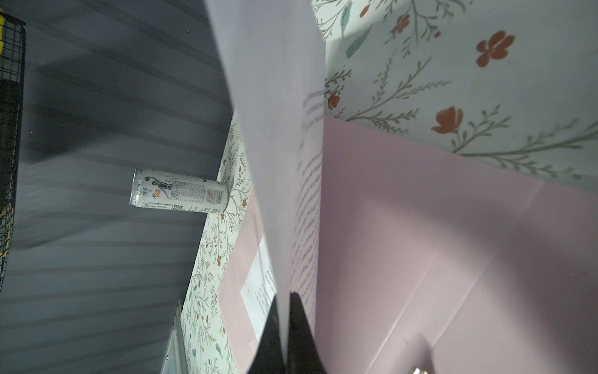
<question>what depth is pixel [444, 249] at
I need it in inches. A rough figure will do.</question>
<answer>About 5in.</answer>
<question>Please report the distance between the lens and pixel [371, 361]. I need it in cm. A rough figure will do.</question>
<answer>About 15cm.</answer>
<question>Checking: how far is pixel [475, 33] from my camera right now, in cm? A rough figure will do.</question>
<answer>About 13cm.</answer>
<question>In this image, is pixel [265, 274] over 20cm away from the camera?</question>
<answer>Yep.</answer>
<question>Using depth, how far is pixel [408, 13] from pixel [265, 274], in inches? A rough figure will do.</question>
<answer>About 11in.</answer>
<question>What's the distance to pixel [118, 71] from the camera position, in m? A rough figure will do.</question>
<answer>About 0.35m.</answer>
